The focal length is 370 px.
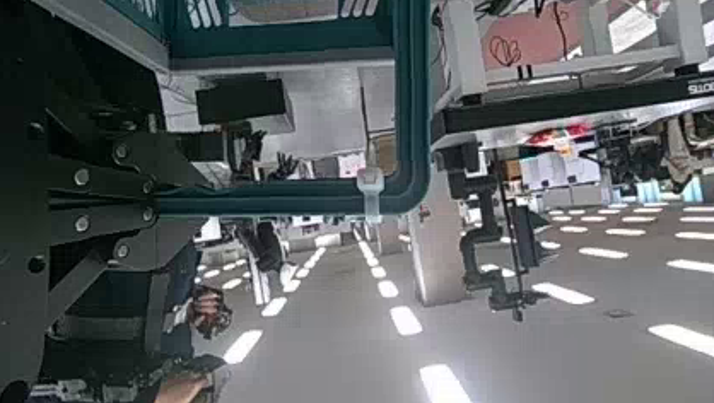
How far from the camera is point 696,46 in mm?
1486

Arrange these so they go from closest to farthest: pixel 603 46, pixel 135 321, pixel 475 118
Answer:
pixel 135 321 < pixel 475 118 < pixel 603 46

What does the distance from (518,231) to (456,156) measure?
116.48 inches

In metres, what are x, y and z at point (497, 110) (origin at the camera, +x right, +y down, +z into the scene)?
(0.528, -0.344, 1.384)

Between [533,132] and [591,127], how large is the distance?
33.6 centimetres

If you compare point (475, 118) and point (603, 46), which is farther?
point (603, 46)

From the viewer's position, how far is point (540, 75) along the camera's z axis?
145.1cm

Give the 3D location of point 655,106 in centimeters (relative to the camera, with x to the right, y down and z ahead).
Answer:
(119.4, -38.2, 146.4)

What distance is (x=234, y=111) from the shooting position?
7.970 feet

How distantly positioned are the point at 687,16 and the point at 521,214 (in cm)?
291.2

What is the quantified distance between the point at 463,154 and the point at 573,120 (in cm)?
44.0

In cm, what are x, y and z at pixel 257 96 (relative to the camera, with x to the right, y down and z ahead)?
(-65.7, -69.3, 244.9)

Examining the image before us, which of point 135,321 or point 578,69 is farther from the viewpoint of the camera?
point 578,69

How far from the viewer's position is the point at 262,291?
2615 millimetres

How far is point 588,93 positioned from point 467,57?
47.9 cm

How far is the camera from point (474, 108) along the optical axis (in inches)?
54.59

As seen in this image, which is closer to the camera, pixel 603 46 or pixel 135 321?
pixel 135 321

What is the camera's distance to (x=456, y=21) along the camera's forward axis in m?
1.43

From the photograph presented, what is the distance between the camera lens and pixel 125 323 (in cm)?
95.7

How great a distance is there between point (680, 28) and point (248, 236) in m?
2.42

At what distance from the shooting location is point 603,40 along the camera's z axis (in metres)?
1.92

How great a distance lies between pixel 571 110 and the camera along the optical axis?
1.39 meters

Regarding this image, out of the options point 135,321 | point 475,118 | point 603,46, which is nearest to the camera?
point 135,321
